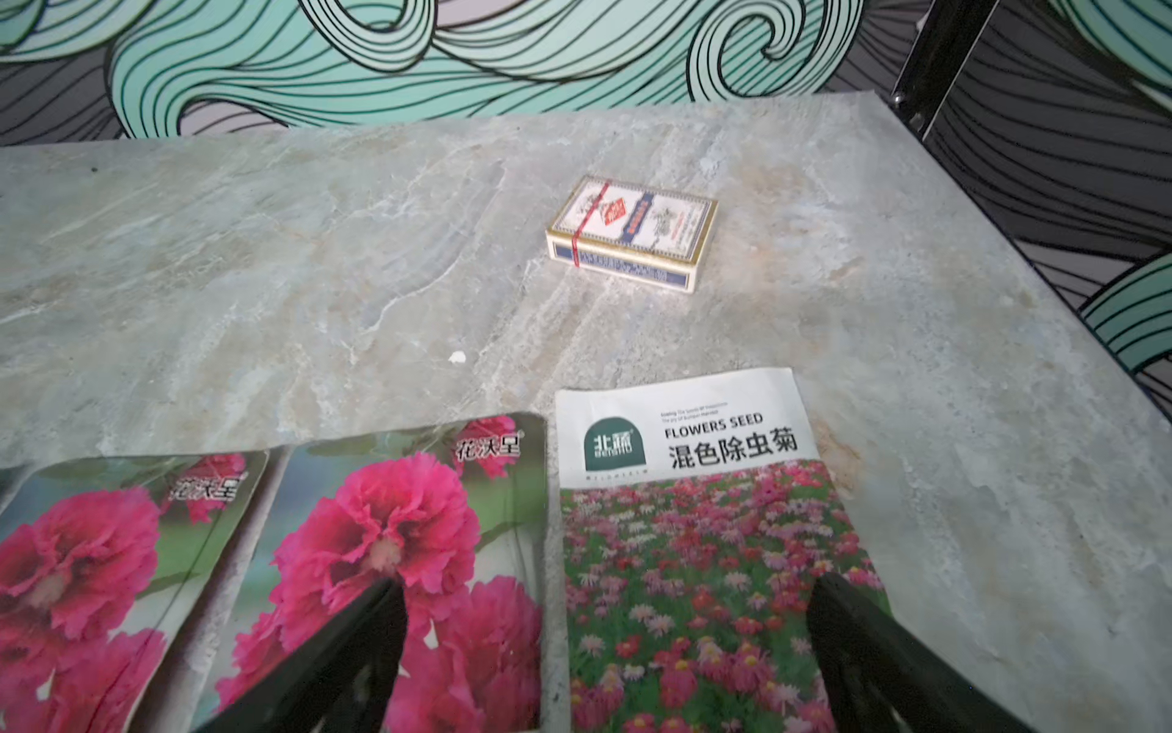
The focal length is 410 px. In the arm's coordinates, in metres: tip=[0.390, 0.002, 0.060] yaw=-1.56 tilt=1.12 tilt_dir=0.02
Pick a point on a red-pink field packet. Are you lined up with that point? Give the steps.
Red-pink field packet: at (698, 539)
Spot straight below the gripper: (598, 632)
Error right in the picture: about 0.037 m
Error up in the picture: about 0.029 m
Picture right, in the arm's axes = (cos(yaw), sin(yaw)) = (cos(-1.56), sin(-1.56)) = (0.011, -1.000)
Picture up, in the arm's axes = (-sin(yaw), cos(yaw)) = (1.000, 0.011)
Move = error right * picture right + error up * picture up = 0.037 * (0.011, -1.000) + 0.029 * (1.000, 0.011) = (0.029, -0.037) m
New position = tip + move = (0.390, 0.002) + (0.029, -0.037) = (0.419, -0.035) m
Length of the move = sqrt(0.029^2 + (-0.037)^2) = 0.047 m
Lined up (within 0.02 m)? 0.047 >= 0.02, so no
